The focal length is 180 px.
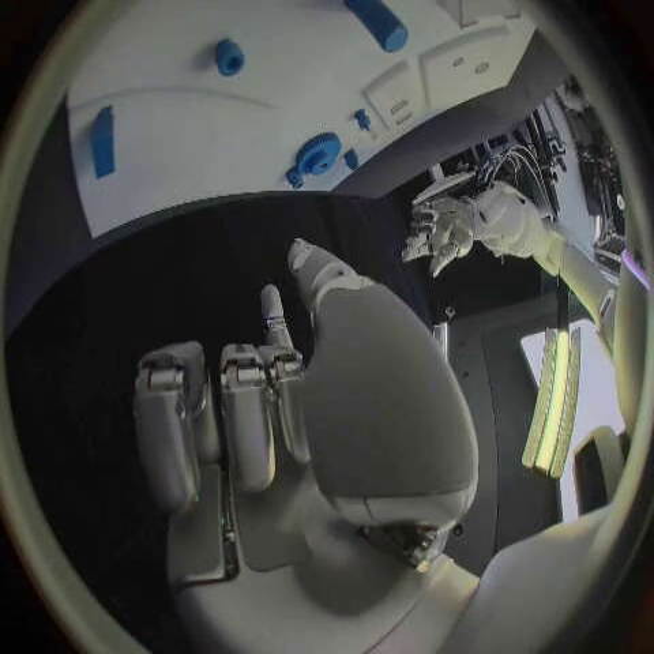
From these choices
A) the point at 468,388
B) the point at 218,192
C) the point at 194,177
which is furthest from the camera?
the point at 468,388

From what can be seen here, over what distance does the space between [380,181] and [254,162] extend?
44.1 centimetres

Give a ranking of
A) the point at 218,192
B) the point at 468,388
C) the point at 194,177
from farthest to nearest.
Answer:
the point at 468,388 → the point at 218,192 → the point at 194,177

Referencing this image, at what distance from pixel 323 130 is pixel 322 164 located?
0.133ft

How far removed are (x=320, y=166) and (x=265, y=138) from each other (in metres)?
0.10

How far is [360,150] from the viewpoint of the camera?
0.785 ft

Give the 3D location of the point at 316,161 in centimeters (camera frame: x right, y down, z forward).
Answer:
(-0.6, -16.1, 18.9)

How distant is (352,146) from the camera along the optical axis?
0.22m

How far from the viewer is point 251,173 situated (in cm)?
17.2

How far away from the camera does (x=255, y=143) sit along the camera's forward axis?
5.13 inches

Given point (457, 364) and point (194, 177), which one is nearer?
point (194, 177)

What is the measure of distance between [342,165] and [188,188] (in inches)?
9.53

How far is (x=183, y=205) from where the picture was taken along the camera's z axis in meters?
0.14

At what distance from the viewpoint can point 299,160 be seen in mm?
185

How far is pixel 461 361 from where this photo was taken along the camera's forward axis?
6.297ft

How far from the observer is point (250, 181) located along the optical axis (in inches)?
7.29

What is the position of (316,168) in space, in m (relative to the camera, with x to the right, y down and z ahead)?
(-0.006, -0.163, 0.201)

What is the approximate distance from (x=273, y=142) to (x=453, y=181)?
1569 millimetres

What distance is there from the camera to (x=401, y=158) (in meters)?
0.33

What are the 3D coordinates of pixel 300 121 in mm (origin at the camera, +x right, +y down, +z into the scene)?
(-20, -155, 131)

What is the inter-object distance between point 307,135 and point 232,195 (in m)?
0.11

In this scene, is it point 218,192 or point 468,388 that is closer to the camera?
point 218,192
